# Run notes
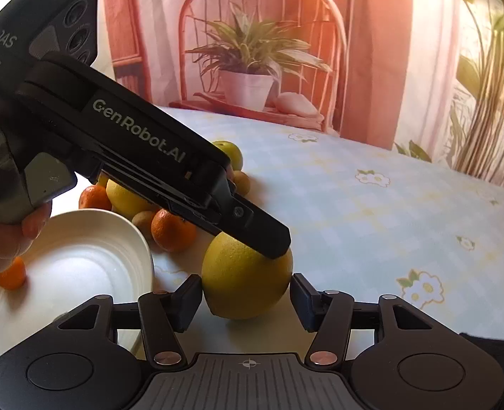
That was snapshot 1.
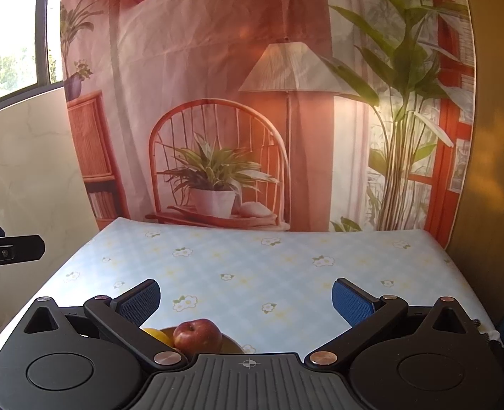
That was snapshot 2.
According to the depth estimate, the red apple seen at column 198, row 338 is 296 mm from the camera.
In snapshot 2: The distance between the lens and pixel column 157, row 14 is 537 mm.
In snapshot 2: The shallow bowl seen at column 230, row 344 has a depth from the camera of 325 mm.
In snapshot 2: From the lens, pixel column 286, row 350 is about 335 mm away.
